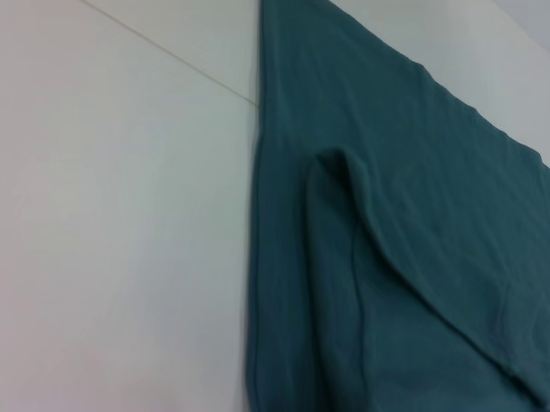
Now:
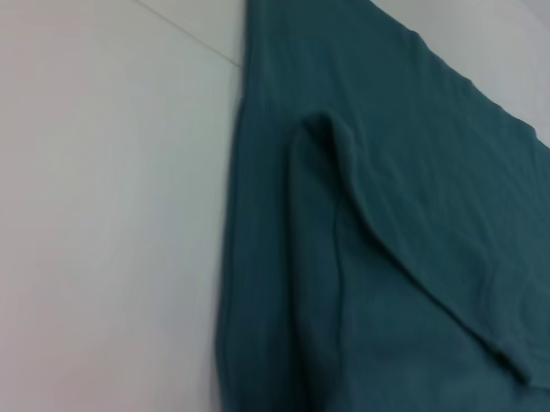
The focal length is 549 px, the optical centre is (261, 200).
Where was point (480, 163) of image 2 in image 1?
[488, 189]
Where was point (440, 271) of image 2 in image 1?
[455, 297]
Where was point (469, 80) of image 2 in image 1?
[474, 109]
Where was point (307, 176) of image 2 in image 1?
[324, 209]
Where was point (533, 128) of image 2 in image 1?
[538, 153]
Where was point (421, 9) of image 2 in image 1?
[425, 41]
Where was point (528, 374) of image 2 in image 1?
[545, 398]
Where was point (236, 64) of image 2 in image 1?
[253, 103]
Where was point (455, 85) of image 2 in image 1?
[460, 113]
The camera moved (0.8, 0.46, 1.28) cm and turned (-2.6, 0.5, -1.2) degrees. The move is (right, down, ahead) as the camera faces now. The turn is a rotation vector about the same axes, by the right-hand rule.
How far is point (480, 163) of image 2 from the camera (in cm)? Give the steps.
Same point in image 1: (488, 189)
Lens distortion: small
Corrected for the turn = (488, 189) rotated by (2.6, -0.5, 1.2) degrees = (483, 169)
Disparity in y = 169 − 163 = 6 px, too small to triangulate
Estimated depth ≈ 47.9 cm
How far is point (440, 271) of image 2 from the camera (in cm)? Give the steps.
Same point in image 1: (455, 297)
Lens distortion: small
Corrected for the turn = (455, 297) rotated by (2.6, -0.5, 1.2) degrees = (446, 275)
Disparity in x = 446 − 440 = 6 px, too small to triangulate
Estimated depth ≈ 33.0 cm
